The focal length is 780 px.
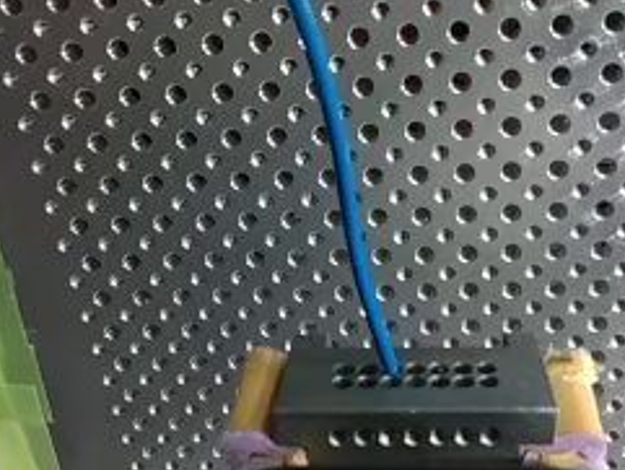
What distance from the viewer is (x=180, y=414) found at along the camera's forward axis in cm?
42.6

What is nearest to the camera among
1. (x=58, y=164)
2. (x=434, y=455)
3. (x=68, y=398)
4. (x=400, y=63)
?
(x=434, y=455)

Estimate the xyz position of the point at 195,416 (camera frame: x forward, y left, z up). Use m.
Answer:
(0.425, 0.062, -0.097)

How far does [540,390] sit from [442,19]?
8.94 inches

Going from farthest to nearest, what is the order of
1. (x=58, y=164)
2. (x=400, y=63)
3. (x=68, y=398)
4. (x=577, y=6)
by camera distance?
(x=68, y=398) → (x=58, y=164) → (x=400, y=63) → (x=577, y=6)

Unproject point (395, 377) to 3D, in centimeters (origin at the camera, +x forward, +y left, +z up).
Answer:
(11.3, -1.2, -2.1)

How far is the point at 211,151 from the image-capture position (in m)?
0.355

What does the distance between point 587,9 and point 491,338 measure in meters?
0.161

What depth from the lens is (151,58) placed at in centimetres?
33.9

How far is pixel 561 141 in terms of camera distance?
1.054 ft

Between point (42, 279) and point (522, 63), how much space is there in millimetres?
251

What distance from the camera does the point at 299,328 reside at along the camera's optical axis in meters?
0.388

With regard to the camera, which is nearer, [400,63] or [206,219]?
[400,63]

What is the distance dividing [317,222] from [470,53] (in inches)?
4.04

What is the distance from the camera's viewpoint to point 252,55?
330 millimetres

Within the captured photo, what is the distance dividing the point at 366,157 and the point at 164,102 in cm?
8.9

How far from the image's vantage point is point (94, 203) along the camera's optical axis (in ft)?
1.248

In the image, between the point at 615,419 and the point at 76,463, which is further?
the point at 76,463

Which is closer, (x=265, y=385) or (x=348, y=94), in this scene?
(x=265, y=385)

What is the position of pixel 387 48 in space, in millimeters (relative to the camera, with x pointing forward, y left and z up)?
(315, -30, 75)

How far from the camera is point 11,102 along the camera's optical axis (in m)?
0.360

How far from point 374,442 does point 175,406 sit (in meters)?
0.332

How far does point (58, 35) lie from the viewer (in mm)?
342
